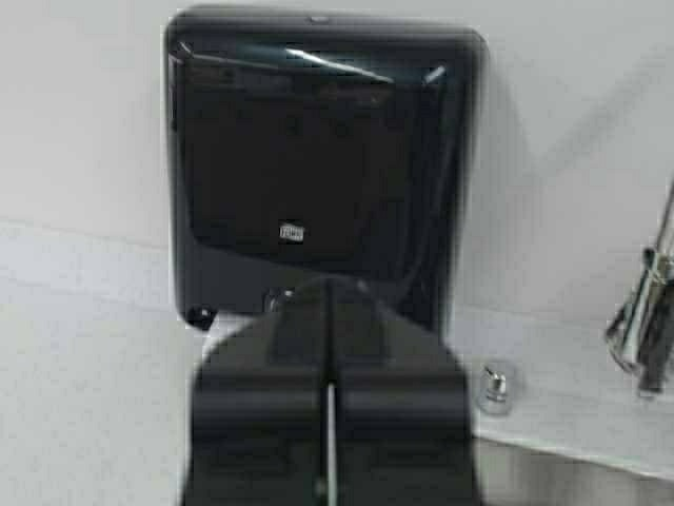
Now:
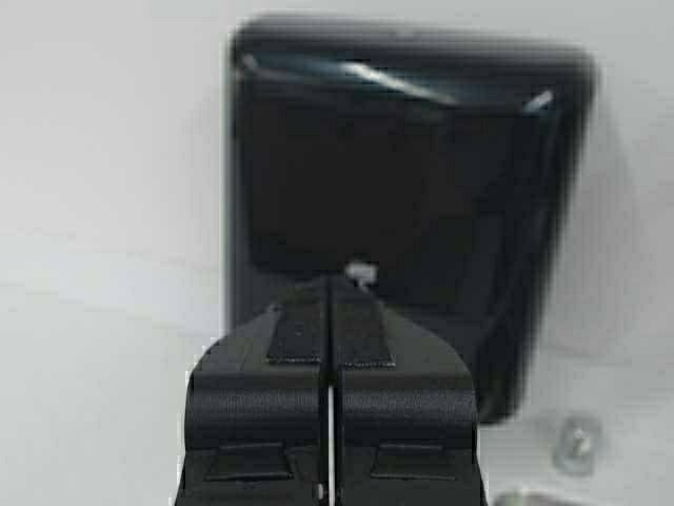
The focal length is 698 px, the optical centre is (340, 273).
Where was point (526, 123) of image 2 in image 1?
[429, 96]
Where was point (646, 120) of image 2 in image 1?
[539, 94]
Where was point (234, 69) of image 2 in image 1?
[168, 53]
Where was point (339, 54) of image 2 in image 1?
[263, 38]
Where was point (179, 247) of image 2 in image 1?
[127, 226]
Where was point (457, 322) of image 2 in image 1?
[378, 275]
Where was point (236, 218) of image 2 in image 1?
[177, 191]
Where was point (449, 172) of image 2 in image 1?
[362, 140]
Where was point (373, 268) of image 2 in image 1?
[299, 230]
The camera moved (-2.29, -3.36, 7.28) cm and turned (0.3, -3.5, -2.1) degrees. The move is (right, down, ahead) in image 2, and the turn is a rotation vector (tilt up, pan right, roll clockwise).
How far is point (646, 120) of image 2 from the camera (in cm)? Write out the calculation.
Same point in image 1: (539, 94)
Lens distortion: small
Without the rotation = (539, 94) rotated by (-0.3, 3.5, 2.1) degrees = (592, 103)
Shift in x = 592 - 646 = -54 px
Pixels from centre = 592 - 340 = 252 px
Depth = (focal length × move right - pixels from centre × move ahead) / shift = (698 × (-2.29) - 252 × 7.28) / (-54) = (-1598.42 - 1834.56) / (-54) = -3432.98 / (-54) = 63.6 cm
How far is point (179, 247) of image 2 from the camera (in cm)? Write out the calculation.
Same point in image 1: (127, 226)
Lens distortion: small
Without the rotation = (127, 226) rotated by (-0.3, 3.5, 2.1) degrees = (175, 224)
Shift in y = 224 - 247 = -23 px
Pixels from centre = 224 - 273 = -49 px
Depth = (focal length × move down - pixels from centre × move ahead) / shift = (698 × (-3.36) - (-49) × 7.28) / (-23) = (-2345.28 - (-356.72)) / (-23) = -1988.56 / (-23) = 86.5 cm
